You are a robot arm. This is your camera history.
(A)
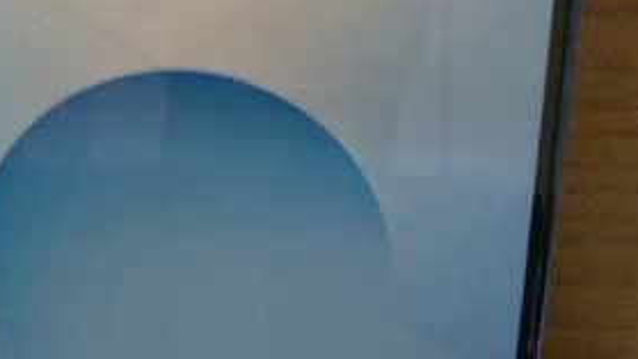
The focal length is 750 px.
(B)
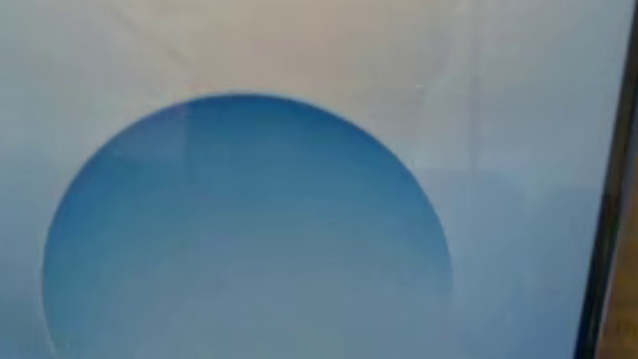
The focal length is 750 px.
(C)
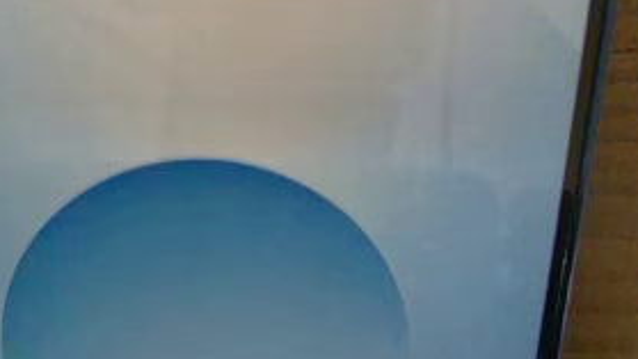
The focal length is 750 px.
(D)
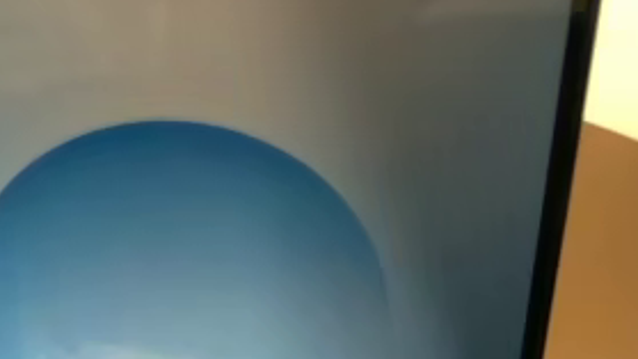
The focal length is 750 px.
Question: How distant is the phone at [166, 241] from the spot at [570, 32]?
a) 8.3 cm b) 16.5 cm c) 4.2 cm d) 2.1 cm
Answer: c

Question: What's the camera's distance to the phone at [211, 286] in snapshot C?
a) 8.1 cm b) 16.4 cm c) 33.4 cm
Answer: a

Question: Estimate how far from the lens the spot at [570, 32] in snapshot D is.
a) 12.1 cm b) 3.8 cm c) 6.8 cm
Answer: c

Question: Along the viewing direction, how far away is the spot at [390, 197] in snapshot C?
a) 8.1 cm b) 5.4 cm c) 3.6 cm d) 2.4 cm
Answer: a

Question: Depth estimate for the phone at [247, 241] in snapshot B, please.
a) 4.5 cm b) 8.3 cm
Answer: b

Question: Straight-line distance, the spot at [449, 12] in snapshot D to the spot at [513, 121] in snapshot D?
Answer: 1.2 cm

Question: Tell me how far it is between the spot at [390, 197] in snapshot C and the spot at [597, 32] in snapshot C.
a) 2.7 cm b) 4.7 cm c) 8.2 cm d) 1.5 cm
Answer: a

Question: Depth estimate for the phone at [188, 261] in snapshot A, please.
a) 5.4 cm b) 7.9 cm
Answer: b

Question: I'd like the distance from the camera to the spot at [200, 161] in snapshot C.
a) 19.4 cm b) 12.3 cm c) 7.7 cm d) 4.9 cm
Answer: c

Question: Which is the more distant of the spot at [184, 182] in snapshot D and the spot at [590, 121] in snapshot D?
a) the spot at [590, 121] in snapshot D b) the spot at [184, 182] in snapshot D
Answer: a

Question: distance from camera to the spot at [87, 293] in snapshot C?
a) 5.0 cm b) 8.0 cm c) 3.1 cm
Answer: b

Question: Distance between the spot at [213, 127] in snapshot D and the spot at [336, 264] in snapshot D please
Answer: 1.9 cm

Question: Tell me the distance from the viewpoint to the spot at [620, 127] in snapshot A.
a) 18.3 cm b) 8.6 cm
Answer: b

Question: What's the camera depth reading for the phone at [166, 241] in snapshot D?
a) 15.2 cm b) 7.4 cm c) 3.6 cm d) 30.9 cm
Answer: b

